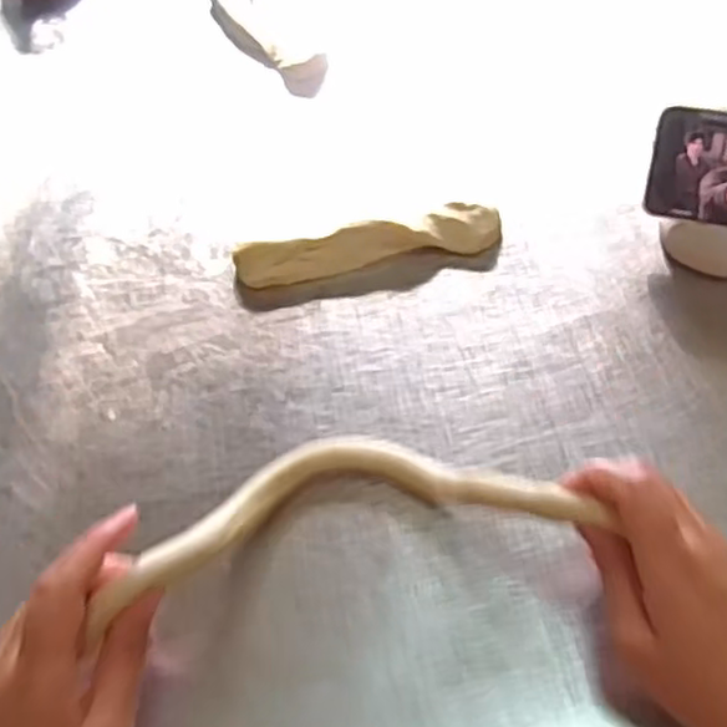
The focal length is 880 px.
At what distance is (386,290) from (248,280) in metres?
0.090

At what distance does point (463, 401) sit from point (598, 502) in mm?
137

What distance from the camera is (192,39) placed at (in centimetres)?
74.8

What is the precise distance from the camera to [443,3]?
30.29 inches

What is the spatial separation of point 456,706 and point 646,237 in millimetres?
324

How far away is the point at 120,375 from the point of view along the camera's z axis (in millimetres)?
546

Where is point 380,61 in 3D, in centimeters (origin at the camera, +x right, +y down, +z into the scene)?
(1.5, -25.6, 72.6)

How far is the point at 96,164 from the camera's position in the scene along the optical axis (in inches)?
25.82

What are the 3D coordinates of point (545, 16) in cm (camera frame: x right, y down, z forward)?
(16.4, -31.1, 75.7)

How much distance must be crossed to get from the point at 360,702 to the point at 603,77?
518 mm

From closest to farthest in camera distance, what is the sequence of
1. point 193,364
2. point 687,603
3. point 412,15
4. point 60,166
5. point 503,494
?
point 687,603 → point 503,494 → point 193,364 → point 60,166 → point 412,15

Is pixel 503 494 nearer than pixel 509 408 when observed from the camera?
Yes

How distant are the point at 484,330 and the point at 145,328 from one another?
21.3 cm

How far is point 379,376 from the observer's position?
0.535m

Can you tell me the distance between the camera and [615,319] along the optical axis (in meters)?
0.547

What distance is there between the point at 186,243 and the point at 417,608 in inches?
11.68

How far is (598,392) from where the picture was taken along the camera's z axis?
518 millimetres

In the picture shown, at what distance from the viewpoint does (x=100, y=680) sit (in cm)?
39.2

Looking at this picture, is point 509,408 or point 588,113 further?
point 588,113

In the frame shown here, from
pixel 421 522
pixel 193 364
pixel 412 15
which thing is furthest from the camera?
pixel 412 15

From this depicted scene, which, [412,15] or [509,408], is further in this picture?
[412,15]

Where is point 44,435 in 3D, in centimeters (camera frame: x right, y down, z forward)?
(-18.0, 3.9, 52.3)

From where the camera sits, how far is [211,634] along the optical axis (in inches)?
18.01
